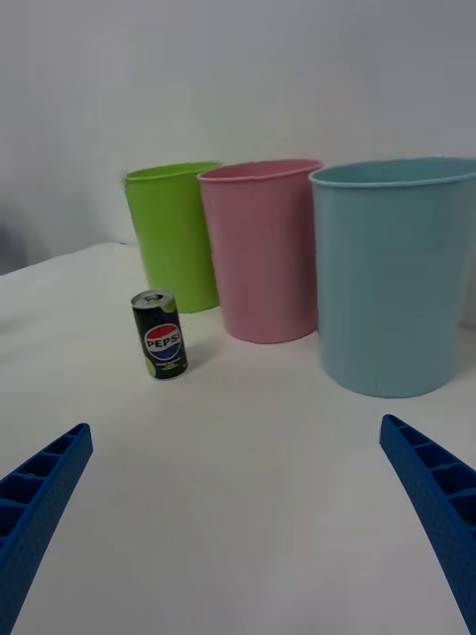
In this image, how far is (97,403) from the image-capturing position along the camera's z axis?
46.2 centimetres

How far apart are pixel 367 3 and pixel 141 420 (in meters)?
0.549

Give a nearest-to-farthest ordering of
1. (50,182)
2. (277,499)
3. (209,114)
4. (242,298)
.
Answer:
(277,499)
(242,298)
(209,114)
(50,182)

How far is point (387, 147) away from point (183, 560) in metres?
0.517

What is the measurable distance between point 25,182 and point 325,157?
106.9 centimetres

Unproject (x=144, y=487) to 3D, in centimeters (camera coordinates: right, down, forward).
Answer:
(-8.0, 14.9, 34.6)

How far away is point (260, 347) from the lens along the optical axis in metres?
0.534

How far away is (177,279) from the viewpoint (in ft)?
2.054

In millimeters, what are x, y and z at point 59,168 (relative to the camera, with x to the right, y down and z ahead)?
(-489, -426, 1081)

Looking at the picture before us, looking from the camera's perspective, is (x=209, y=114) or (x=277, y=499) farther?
(x=209, y=114)

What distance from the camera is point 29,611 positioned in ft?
0.863

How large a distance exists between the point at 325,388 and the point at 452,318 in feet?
0.489

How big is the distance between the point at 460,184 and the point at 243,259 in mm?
251

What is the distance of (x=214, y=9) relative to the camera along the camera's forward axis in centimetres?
58.5

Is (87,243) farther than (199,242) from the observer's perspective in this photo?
Yes

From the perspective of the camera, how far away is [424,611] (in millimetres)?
238

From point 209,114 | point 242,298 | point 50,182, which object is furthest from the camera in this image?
point 50,182

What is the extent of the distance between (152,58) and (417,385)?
711mm

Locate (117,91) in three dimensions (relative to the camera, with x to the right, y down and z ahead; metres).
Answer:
(-0.242, -0.476, 0.802)

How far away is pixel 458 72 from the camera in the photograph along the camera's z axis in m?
0.424

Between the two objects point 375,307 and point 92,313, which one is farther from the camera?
point 92,313

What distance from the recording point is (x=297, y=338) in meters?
0.542

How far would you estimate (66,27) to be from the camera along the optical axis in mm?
814
